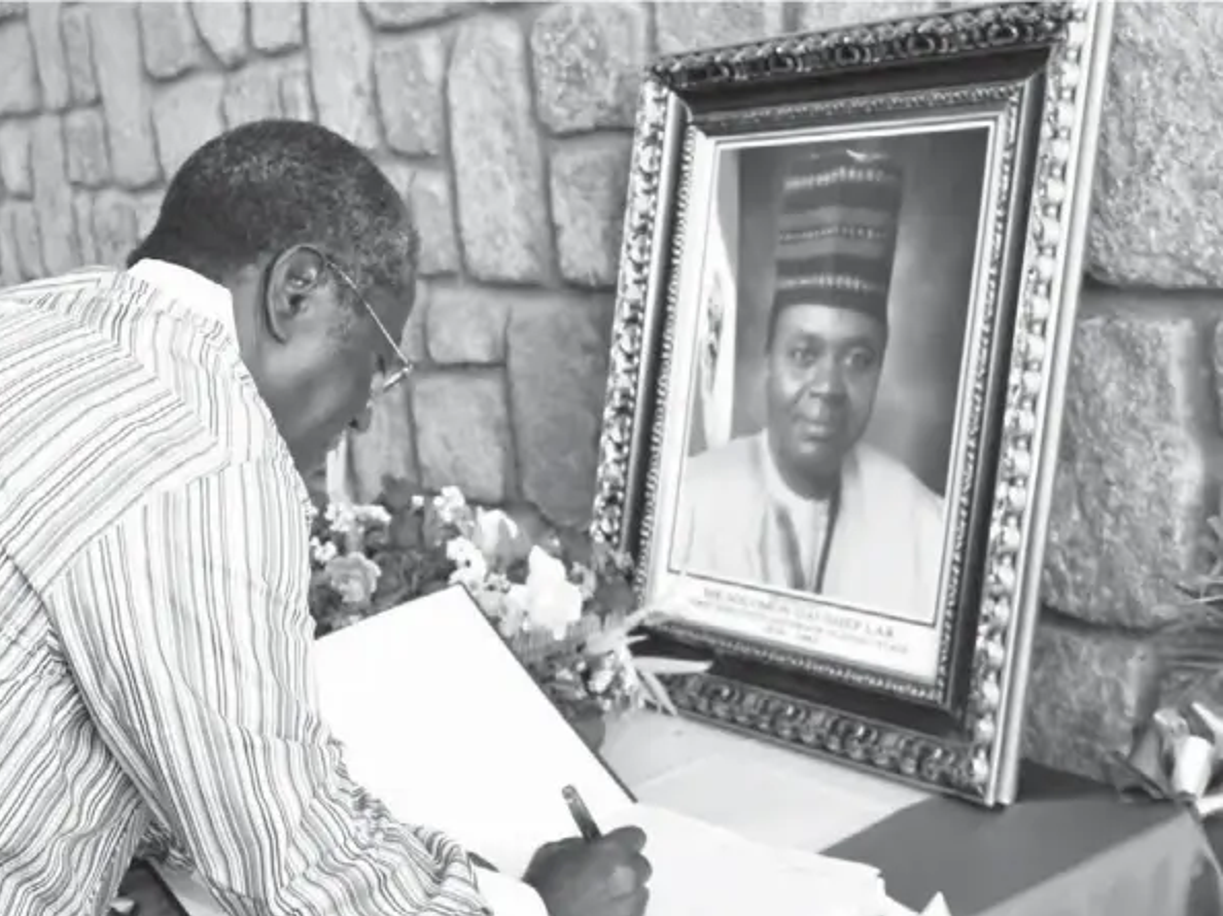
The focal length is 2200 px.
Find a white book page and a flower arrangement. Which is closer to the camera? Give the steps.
White book page: at (458, 729), depth ≈ 179.5 cm
Flower arrangement: at (507, 583), depth ≈ 200.8 cm
Compare the depths: 179.5 < 200.8
Closer to the camera: white book page
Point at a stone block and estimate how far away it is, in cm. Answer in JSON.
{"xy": [1125, 474], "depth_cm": 188.7}
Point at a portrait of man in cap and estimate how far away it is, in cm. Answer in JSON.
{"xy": [820, 414], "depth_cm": 198.5}
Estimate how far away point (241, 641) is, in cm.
145.6
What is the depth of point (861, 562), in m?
1.932
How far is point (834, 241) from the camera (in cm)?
197.2
